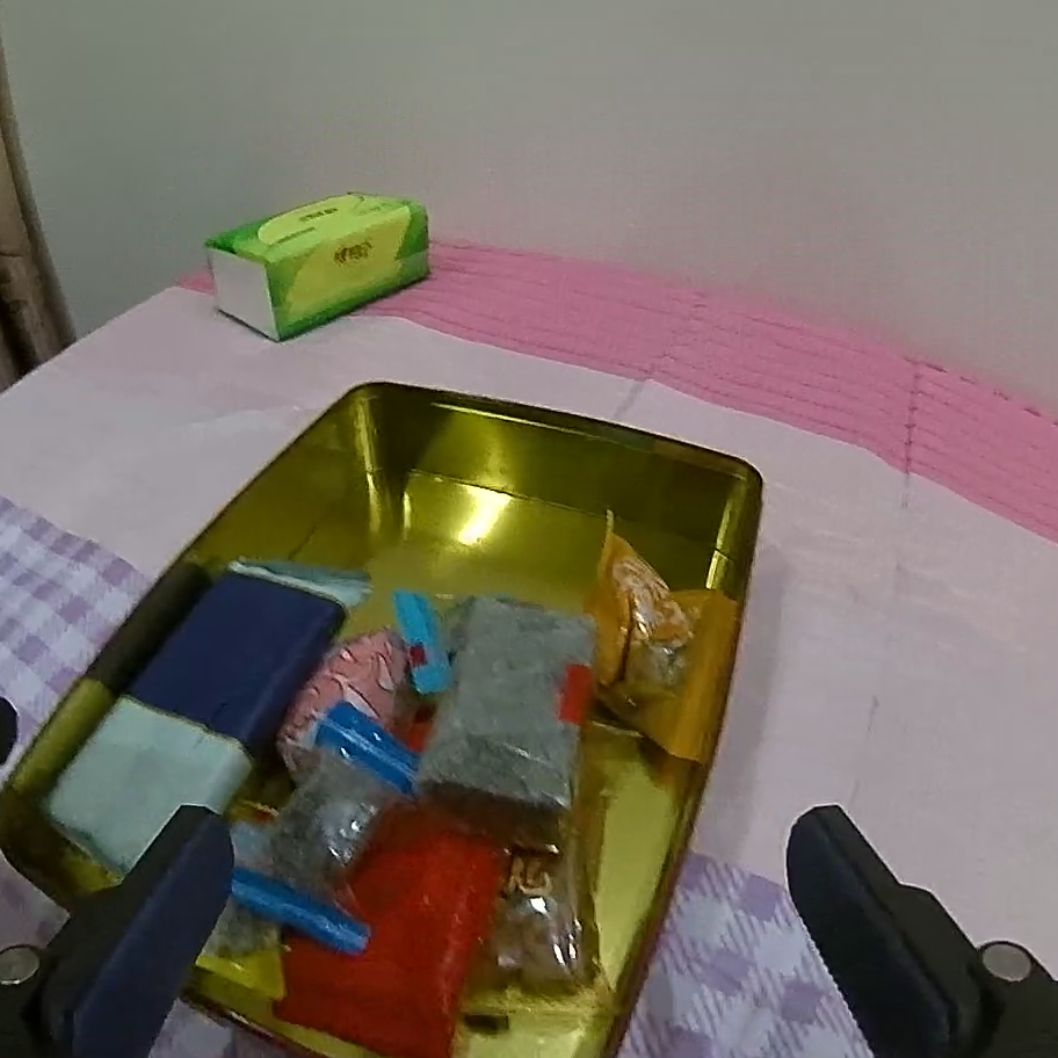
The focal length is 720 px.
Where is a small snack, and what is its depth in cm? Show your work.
Location: (504, 737)
Endpoints: (440, 706), (579, 735)
Size in the image = √((579 - 440)² + (735 - 706)²) = 142 px
Physical size ≈ 3.4 cm
Depth = focal length · physical size / size in the image = 720 · 3.4 / 142 = 17.2 cm
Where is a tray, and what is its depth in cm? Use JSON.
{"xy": [433, 491], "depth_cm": 31.4}
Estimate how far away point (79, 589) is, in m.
0.278
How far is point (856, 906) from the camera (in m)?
0.081
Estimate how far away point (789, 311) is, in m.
0.445
